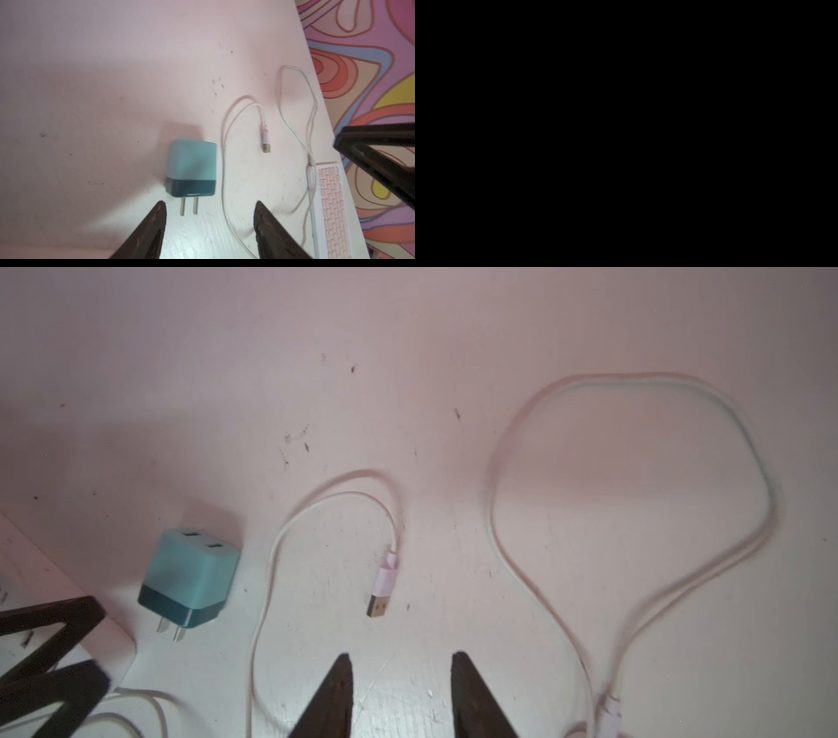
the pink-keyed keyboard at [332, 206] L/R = Right
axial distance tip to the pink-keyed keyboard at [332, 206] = 12.8 centimeters
